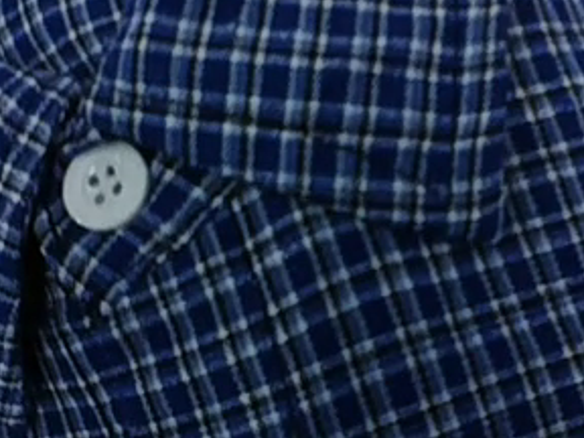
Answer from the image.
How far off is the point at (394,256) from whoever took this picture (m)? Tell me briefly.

That's 0.101m.

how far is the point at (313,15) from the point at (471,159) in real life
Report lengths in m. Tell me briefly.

They're about 0.031m apart.

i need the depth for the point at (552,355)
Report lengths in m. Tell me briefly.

About 0.098m from the camera.

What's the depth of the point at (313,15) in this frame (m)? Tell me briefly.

It's about 0.100m away.

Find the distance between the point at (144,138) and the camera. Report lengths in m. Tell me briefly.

0.102m or so.

